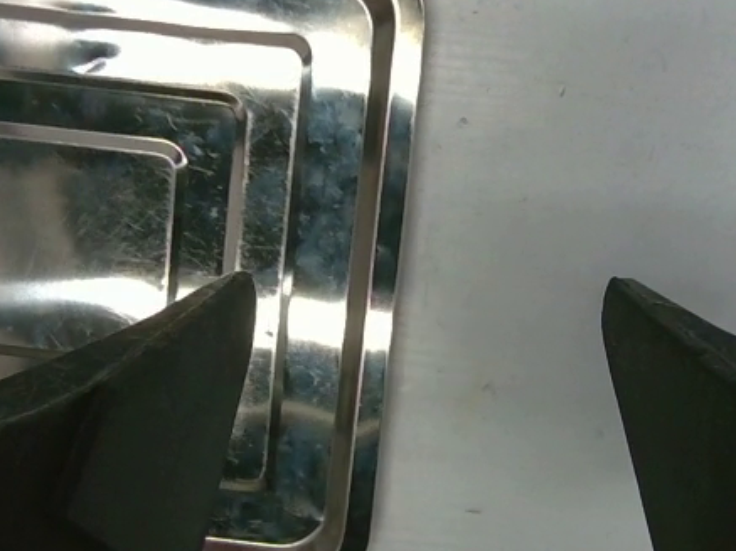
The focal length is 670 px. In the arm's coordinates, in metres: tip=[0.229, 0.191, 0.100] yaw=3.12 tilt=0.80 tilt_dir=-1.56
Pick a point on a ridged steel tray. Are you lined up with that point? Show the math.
Ridged steel tray: at (162, 91)
Spot straight below the gripper: (441, 241)
Error right in the image ≈ -0.103 m
Error up in the image ≈ 0.055 m
Image right, in the arm's axes = (cos(yaw), sin(yaw)) = (cos(3.12), sin(3.12)) = (-1.000, 0.022)
Image up, in the arm's axes = (-sin(yaw), cos(yaw)) = (-0.022, -1.000)
Move = error right * image right + error up * image up = -0.103 * (-1.000, 0.022) + 0.055 * (-0.022, -1.000) = (0.102, -0.057) m
New position = tip + move = (0.229, 0.191) + (0.102, -0.057) = (0.331, 0.134) m
Length of the move = sqrt(0.102^2 + (-0.057)^2) = 0.117 m
Lined up (within 0.02 m)? 0.117 >= 0.02, so no
